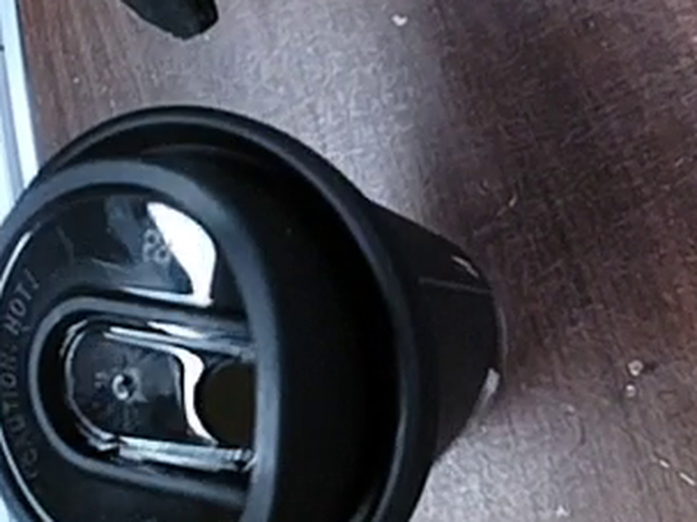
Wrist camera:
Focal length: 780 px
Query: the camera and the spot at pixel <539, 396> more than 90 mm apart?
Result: Yep
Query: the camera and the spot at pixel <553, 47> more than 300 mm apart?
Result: Nope
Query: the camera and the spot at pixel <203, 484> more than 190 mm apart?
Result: Nope
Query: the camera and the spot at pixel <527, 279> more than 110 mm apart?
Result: Yep
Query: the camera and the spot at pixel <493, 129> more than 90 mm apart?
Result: Yep
